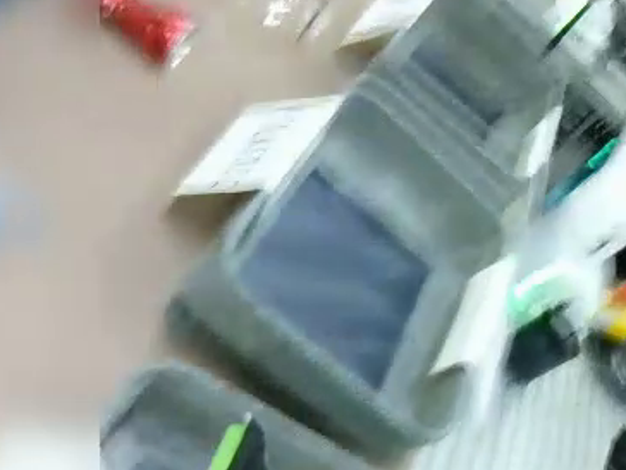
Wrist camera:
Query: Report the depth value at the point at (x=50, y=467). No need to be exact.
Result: From the look of it, the point at (x=50, y=467) is 15 in from the camera.
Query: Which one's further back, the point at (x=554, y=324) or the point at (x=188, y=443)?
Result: Of the point at (x=554, y=324) and the point at (x=188, y=443), the camera is farther from the point at (x=554, y=324).
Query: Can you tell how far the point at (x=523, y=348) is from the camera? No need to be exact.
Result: In this image, the depth of the point at (x=523, y=348) is roughly 30 in.
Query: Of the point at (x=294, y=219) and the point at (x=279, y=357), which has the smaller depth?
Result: Out of the point at (x=294, y=219) and the point at (x=279, y=357), closest to the camera is the point at (x=279, y=357).
